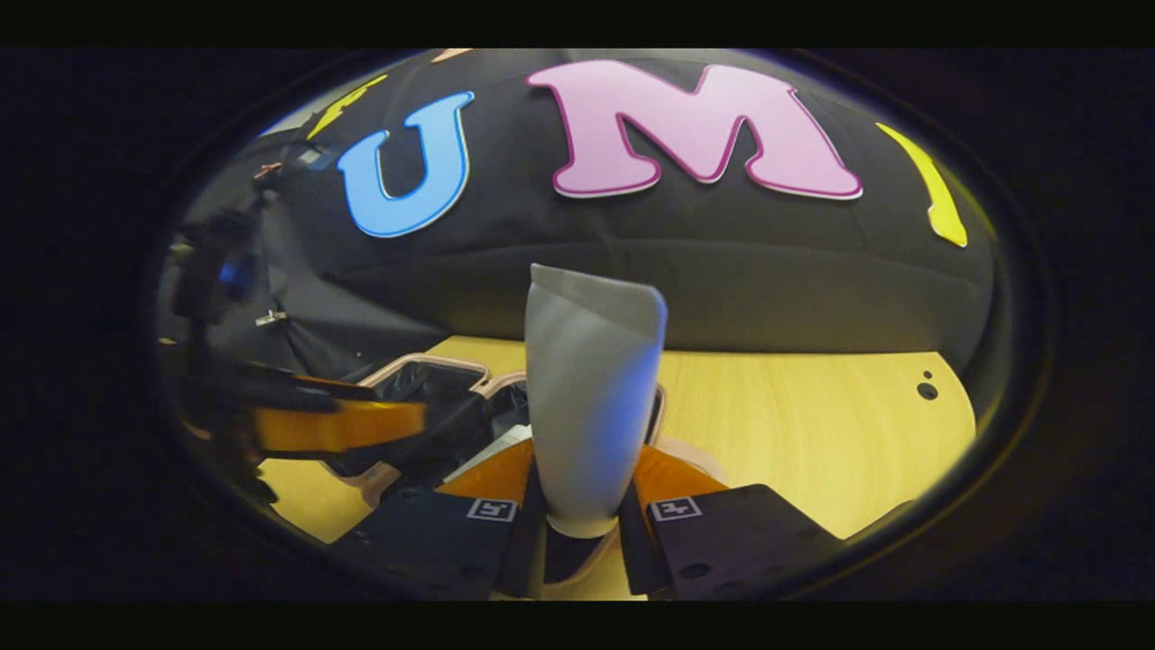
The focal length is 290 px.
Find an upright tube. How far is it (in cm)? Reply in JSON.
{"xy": [591, 397], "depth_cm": 6.9}
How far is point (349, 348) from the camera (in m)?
0.485
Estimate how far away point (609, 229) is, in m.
0.336
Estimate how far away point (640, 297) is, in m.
0.060
